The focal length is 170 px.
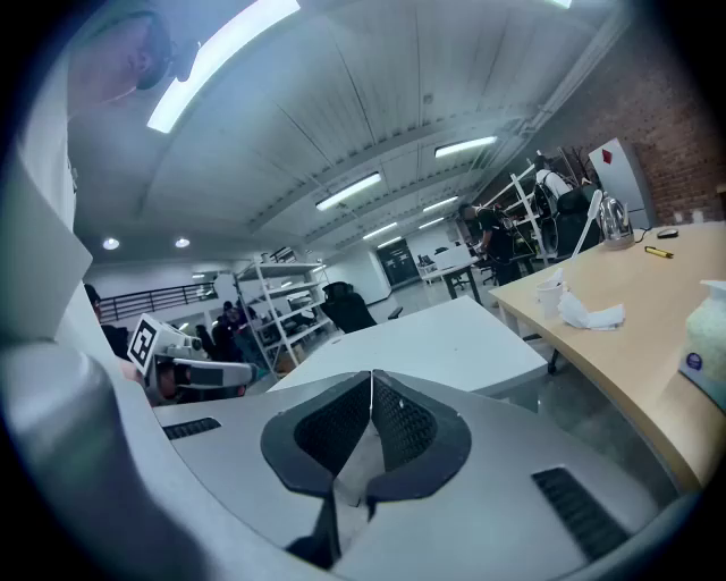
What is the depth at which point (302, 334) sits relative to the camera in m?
2.61

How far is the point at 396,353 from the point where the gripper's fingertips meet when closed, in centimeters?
42.8

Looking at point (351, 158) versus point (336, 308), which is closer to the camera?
point (336, 308)

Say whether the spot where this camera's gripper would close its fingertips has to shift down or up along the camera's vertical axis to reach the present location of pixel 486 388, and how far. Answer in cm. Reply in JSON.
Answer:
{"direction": "down", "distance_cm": 11.6}

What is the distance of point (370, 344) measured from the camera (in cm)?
66.5

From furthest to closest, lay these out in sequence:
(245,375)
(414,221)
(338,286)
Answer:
(414,221) → (338,286) → (245,375)

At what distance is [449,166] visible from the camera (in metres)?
3.43

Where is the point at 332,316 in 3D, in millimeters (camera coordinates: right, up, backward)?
(-353, -263, -1567)

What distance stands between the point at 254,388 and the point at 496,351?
3014mm

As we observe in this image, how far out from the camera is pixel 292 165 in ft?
6.65

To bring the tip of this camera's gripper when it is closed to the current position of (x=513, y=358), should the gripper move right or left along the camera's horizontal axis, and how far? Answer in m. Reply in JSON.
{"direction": "right", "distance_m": 0.275}

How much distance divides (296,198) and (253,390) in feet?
10.39

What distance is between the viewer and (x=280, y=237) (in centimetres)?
401.3

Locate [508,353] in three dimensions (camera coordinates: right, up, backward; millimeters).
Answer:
(273, -130, -273)

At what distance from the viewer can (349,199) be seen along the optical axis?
367.5cm

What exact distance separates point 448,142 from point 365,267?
11.775 feet

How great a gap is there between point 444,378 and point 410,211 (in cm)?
519.0

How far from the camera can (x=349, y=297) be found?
4.476ft

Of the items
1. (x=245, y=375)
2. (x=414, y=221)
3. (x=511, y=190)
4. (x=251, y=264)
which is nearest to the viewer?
(x=245, y=375)

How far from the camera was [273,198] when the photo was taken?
8.338 feet

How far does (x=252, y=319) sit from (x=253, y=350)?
68.0cm

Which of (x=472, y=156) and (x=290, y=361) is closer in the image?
(x=290, y=361)

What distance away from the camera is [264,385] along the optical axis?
2.19m

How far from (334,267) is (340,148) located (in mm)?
3349

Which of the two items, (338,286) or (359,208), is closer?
(338,286)

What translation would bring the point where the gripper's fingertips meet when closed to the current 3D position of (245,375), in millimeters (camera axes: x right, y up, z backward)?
(-150, -57, -67)

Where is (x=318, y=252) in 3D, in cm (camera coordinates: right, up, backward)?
(-158.4, 107.0, -498.4)
